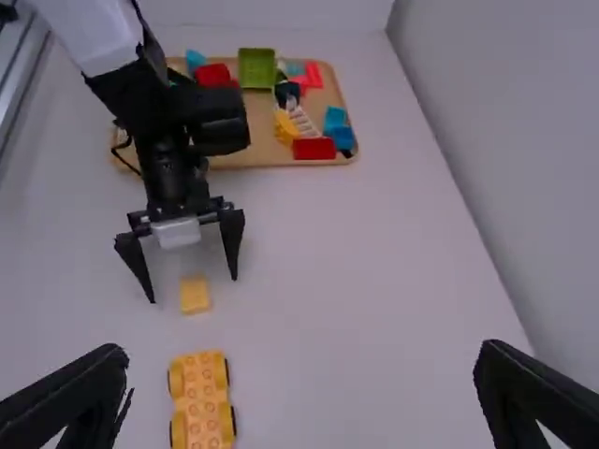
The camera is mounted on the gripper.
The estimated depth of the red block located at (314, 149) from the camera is 57.0 cm.
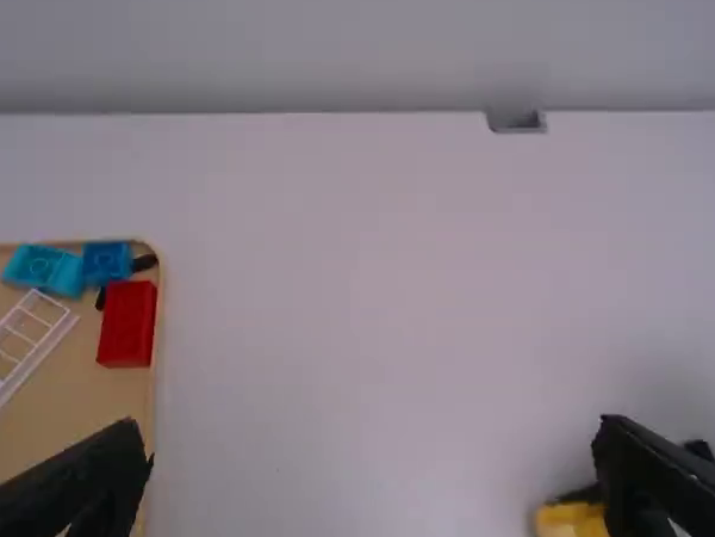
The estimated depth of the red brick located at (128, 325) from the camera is 35.7 cm.
